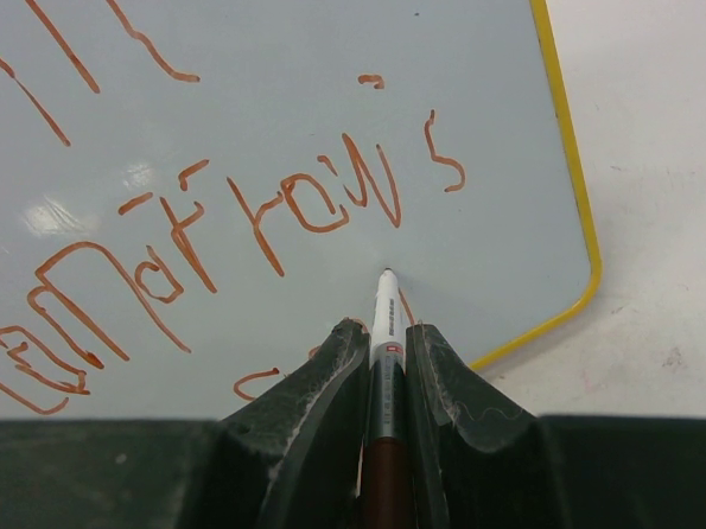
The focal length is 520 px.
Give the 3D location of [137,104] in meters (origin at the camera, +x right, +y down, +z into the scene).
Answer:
(-0.073, -0.054, 0.181)

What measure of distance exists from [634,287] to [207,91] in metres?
0.25

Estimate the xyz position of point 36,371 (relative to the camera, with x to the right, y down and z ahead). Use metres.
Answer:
(-0.130, 0.044, 0.221)

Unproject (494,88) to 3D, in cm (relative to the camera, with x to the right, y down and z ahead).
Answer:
(5.7, -7.1, 20.3)

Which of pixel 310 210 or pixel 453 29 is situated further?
pixel 310 210

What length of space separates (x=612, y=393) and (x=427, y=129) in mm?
174

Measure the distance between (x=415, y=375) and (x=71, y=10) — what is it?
15.4 centimetres

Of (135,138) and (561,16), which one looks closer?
(135,138)

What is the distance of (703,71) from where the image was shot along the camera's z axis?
357 millimetres

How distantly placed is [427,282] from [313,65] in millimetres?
108

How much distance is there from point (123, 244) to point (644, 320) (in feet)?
0.87

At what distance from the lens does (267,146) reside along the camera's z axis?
196 millimetres

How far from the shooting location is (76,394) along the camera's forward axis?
23.0 centimetres

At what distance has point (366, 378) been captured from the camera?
0.11 m

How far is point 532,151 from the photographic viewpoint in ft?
0.72

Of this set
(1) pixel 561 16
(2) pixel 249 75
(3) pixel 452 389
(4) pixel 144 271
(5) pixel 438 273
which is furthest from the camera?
(1) pixel 561 16

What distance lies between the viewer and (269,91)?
187 millimetres

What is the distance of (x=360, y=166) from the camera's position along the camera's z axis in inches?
8.13

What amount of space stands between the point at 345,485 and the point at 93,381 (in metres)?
0.18

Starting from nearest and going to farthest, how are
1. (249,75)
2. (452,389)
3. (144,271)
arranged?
(452,389) < (249,75) < (144,271)

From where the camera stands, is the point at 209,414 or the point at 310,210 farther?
the point at 209,414

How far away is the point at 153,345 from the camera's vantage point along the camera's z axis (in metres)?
0.23

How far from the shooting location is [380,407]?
10.3 centimetres
